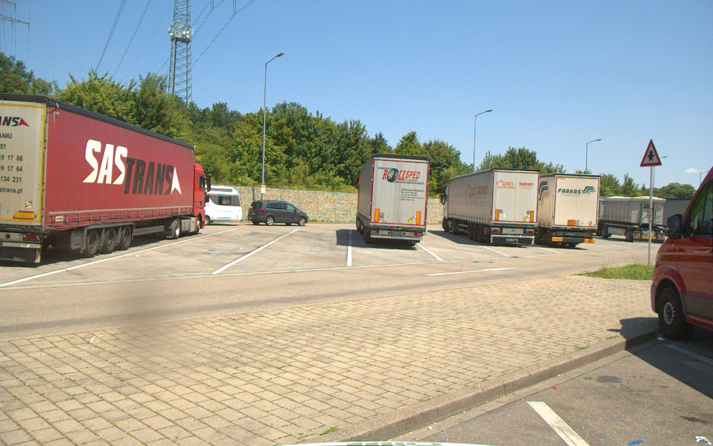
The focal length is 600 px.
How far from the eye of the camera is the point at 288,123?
57.2 meters

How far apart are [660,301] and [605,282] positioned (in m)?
5.34

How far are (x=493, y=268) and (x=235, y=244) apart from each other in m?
11.2

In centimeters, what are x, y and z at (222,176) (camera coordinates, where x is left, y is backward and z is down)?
(1128, -4853, -328)

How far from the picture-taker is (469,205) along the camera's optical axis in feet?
124

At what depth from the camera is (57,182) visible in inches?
597

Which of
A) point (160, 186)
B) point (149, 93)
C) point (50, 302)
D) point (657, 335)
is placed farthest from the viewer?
point (149, 93)

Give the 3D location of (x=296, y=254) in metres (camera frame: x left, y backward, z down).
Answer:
(2.40, -21.88, 1.21)

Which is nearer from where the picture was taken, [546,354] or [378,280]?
[546,354]

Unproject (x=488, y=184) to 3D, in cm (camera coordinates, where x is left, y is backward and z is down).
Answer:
(-692, -3275, -184)

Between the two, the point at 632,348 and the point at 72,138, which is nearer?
the point at 632,348

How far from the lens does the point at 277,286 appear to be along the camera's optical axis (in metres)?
12.7

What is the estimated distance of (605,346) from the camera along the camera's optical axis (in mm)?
7035

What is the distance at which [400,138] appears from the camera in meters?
70.9

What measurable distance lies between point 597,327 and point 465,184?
31494mm

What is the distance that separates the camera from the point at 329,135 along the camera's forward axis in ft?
196

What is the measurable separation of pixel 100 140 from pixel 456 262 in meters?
12.2

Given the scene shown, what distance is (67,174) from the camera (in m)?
15.7

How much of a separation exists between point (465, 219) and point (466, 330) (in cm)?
3155

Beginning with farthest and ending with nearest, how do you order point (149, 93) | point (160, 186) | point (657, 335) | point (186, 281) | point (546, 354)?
1. point (149, 93)
2. point (160, 186)
3. point (186, 281)
4. point (657, 335)
5. point (546, 354)

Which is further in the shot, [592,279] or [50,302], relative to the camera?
[592,279]

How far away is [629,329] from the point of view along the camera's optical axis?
8170 millimetres

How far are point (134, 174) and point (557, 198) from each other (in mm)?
22434
